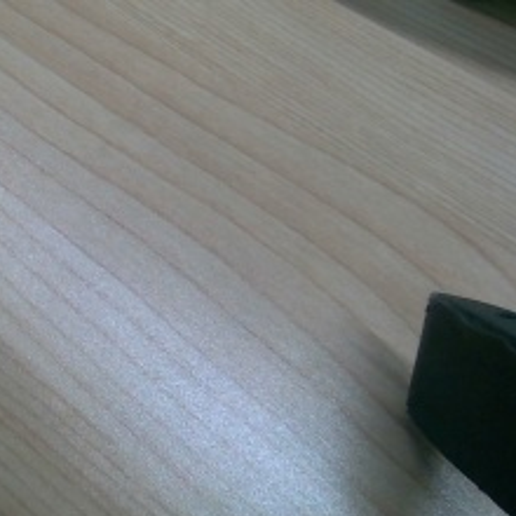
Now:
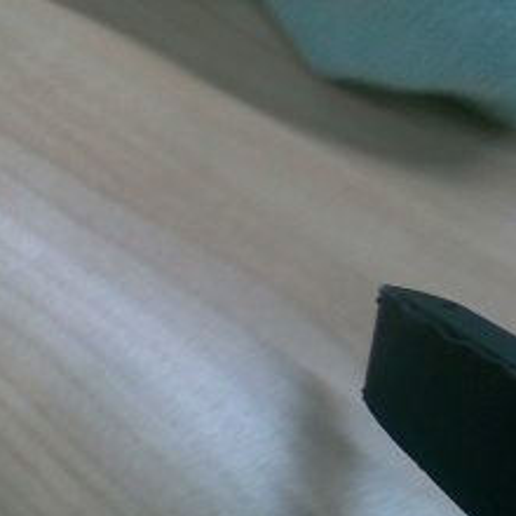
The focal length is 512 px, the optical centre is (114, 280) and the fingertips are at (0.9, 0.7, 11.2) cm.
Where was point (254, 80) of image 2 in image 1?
out of view
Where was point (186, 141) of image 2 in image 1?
[303, 48]
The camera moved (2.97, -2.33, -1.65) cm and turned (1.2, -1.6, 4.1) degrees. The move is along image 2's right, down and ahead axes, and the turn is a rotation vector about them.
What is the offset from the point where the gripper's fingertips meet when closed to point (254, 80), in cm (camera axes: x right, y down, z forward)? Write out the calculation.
In image 1: out of view, so can't triangulate
Estimated depth ≈ 16.6 cm
Right of the camera = (x - centre x) × depth / focal length = (254 - 114) × 16.6 / 512 = 4.5 cm
Down from the camera = (y - centre y) × depth / focal length = (80 - 280) × 16.6 / 512 = -6.5 cm
Offset = (right, down, depth) - fingertips = (4.5, -6.5, 16.6) - (0.9, 0.7, 11.2) = (3.6, -7.2, 5.4) cm
Between the fingers? no
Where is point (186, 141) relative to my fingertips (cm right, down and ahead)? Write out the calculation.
In image 1: (303, 48)
Lens distortion: small
Without the rotation = (303, 48) rotated by (-1.2, 1.6, -4.1) degrees = (301, 45)
Disparity in x = 301 - 186 = 115 px
Pixels from centre = 301 - 114 = 187 px
Depth = (focal length × move right - pixels from centre × move ahead) / disparity = (512 × 2.97 - 187 × (-1.65)) / 115 = (1520.64 - (-308.55)) / 115 = 1829.19 / 115 = 15.9 cm
Right of the camera = (x - centre x) × depth / focal length = (186 - 114) × 15.9 / 512 = 2.2 cm
Down from the camera = (y - centre y) × depth / focal length = (141 - 280) × 15.9 / 512 = -4.3 cm
Offset = (right, down, depth) - fingertips = (2.2, -4.3, 15.9) - (0.9, 0.7, 11.2) = (1.3, -5.0, 4.7) cm
Between the fingers? no
